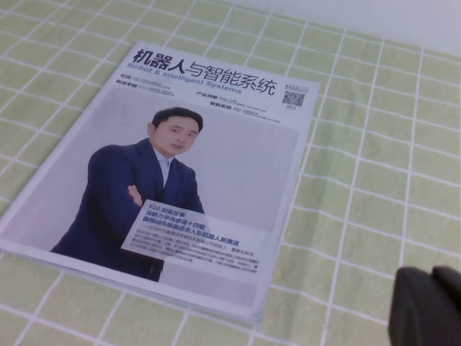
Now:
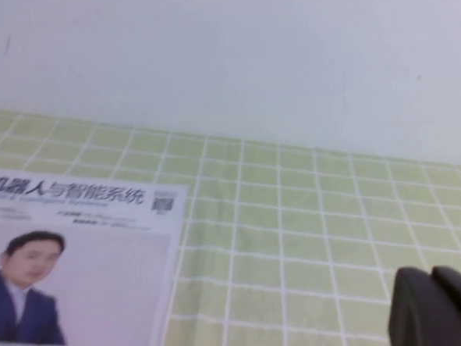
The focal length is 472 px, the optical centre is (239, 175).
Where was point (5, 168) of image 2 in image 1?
[150, 42]
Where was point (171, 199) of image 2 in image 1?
[301, 95]
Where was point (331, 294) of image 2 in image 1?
[457, 216]
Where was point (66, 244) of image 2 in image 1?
[204, 124]
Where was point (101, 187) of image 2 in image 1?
[235, 73]
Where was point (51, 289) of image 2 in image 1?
[190, 162]
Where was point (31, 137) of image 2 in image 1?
[173, 13]
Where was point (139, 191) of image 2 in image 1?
[271, 82]
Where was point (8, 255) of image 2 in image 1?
[155, 125]
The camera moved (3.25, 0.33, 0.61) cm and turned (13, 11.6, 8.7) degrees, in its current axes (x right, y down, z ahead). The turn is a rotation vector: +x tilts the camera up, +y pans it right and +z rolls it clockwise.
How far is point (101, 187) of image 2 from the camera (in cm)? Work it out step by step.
Same point in image 1: (235, 73)
Lens distortion: small
Corrected for the turn = (235, 73) rotated by (-13, -11.6, -8.7) degrees = (132, 190)
Parallax in x = 132 − 101 = 31 px
Pixels from centre = 132 − 239 = -107 px
Depth = (focal length × move right − pixels from centre × move ahead) ÷ parallax = (472 × 3.25 − (-107) × 0.61) ÷ 31 = (1534 − (-65.27)) ÷ 31 = 1599.27 ÷ 31 = 51.6 cm
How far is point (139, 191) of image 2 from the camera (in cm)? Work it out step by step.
Same point in image 1: (271, 82)
Lens distortion: small
Corrected for the turn = (271, 82) rotated by (-13, -11.6, -8.7) degrees = (169, 193)
Parallax in x = 169 − 139 = 30 px
Pixels from centre = 169 − 239 = -70 px
Depth = (focal length × move right − pixels from centre × move ahead) ÷ parallax = (472 × 3.25 − (-70) × 0.61) ÷ 30 = (1534 − (-42.7)) ÷ 30 = 1576.7 ÷ 30 = 52.6 cm
